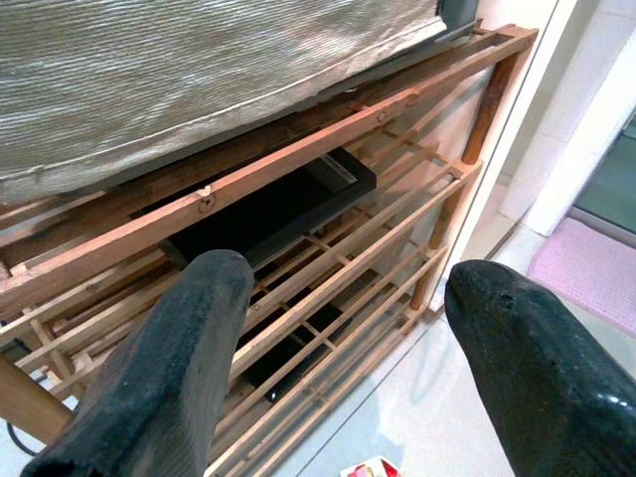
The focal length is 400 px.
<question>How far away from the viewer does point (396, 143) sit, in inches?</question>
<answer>Estimated at 23.9 inches.</answer>
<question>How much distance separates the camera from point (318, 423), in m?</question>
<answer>I'd estimate 0.770 meters.</answer>
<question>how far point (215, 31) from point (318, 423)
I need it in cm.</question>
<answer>About 74.2 centimeters.</answer>
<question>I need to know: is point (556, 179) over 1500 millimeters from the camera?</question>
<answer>No</answer>
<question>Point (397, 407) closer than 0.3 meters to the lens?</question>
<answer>No</answer>
